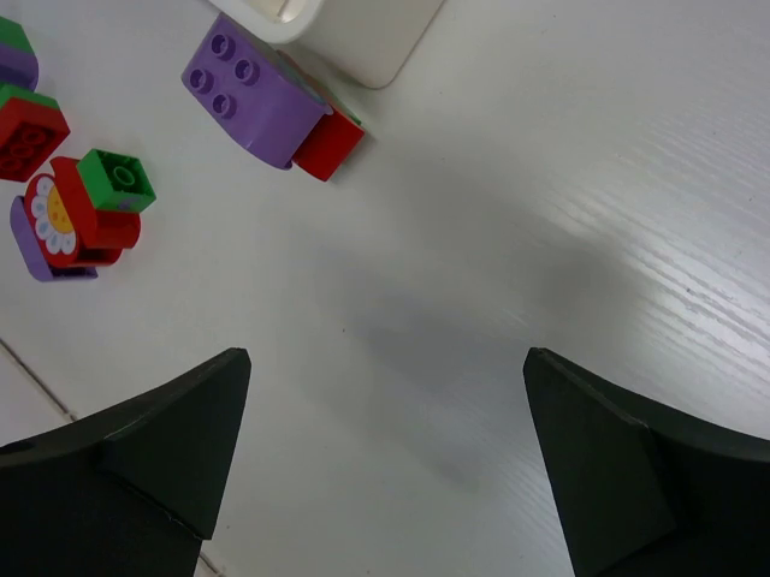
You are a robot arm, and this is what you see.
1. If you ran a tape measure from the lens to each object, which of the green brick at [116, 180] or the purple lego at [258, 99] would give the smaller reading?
the purple lego
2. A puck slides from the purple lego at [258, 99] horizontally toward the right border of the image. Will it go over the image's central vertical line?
yes
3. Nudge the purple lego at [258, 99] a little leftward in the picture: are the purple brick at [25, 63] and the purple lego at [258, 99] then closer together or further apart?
closer together
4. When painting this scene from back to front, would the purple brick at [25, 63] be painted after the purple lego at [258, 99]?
no
